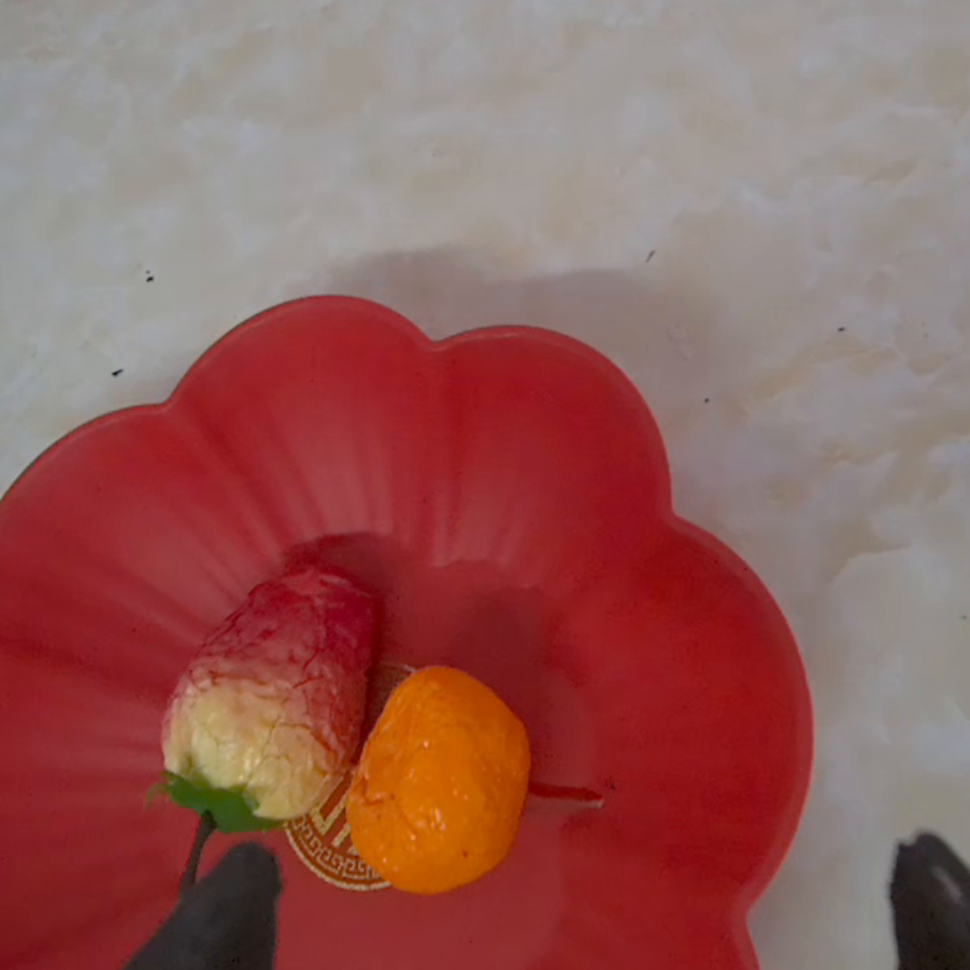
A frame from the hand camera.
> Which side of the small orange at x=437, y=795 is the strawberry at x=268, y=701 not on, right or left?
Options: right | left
right
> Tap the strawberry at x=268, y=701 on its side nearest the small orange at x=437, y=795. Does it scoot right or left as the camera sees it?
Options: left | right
left
